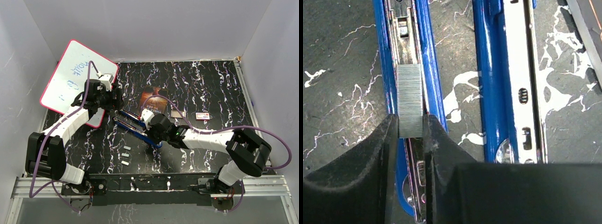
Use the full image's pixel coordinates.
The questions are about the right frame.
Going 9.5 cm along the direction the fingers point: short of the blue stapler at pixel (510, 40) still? nope
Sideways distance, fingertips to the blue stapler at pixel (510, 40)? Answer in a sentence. The off-center distance of the blue stapler at pixel (510, 40) from the gripper centerline is 5.3 cm to the right.
